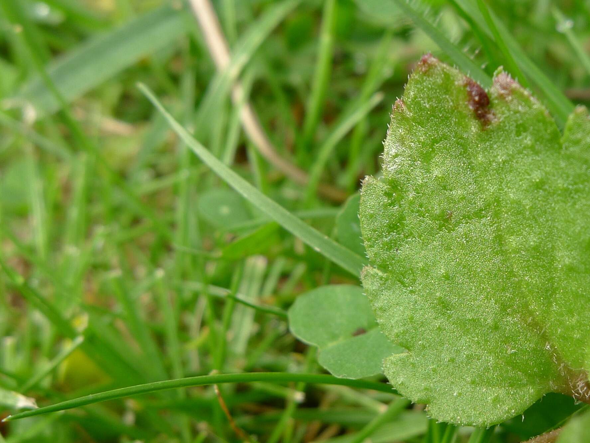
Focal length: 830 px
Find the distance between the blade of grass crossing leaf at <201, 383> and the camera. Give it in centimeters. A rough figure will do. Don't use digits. seven centimetres
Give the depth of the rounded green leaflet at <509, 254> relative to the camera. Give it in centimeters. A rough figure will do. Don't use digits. six centimetres
